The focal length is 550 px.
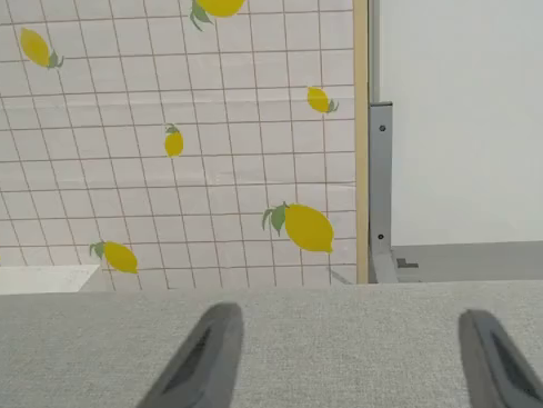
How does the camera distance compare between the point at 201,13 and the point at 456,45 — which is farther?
the point at 456,45

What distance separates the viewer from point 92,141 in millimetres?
910

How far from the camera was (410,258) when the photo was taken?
1.107 metres

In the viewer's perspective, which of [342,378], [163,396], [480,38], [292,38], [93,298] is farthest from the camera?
[480,38]

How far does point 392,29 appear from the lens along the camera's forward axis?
96.0 centimetres

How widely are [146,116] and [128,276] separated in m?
0.288

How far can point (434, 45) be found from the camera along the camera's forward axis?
37.81 inches

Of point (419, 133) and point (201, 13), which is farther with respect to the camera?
point (419, 133)

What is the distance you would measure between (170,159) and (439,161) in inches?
19.26

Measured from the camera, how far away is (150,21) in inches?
32.88

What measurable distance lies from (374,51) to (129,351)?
29.40 inches

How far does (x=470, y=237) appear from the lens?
107.7 cm

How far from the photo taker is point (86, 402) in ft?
1.011

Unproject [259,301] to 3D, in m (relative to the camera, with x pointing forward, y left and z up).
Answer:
(0.412, 0.008, -0.074)

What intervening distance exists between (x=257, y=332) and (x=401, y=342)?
9.6cm

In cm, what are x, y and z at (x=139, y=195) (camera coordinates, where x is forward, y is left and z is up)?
(93.4, 21.0, 1.1)

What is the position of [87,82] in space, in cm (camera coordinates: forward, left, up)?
(87.7, 26.8, 17.6)

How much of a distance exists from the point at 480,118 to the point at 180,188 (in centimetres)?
54.6

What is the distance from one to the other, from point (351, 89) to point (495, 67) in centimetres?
31.0

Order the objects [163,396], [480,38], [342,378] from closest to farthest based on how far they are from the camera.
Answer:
[163,396], [342,378], [480,38]

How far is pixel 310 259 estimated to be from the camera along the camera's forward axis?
94.0 centimetres

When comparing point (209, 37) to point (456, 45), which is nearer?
point (209, 37)

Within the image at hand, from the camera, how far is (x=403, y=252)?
111.2 centimetres
